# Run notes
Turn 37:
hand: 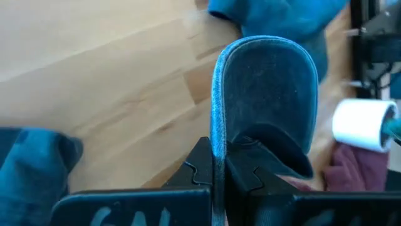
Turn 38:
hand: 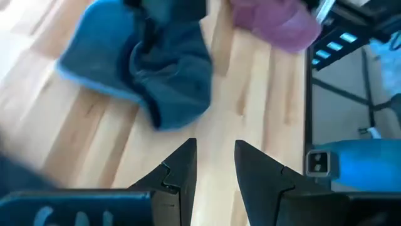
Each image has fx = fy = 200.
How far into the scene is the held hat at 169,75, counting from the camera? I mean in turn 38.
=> It's 30.5 centimetres away.
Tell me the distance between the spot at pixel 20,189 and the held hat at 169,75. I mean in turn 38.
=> It's about 22.2 centimetres.
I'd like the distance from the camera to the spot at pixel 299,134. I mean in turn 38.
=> I'd estimate 39.8 centimetres.
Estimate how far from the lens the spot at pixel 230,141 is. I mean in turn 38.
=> That's 34.7 centimetres.
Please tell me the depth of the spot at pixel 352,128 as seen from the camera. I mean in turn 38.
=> Depth: 166.2 centimetres.
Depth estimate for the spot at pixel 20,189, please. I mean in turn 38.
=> The spot at pixel 20,189 sits about 21.9 centimetres away.
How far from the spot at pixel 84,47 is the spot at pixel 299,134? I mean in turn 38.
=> ~39.9 centimetres
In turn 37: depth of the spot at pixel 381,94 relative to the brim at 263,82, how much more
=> I'd say 28.1 centimetres.
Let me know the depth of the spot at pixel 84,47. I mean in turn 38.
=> I'd say 28.4 centimetres.
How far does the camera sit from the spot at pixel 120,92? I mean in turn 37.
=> The spot at pixel 120,92 sits about 18.3 centimetres away.
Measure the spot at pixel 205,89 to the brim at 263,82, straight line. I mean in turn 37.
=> Just about 8.2 centimetres.
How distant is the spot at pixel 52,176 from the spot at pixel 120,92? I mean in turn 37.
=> Estimated: 8.5 centimetres.
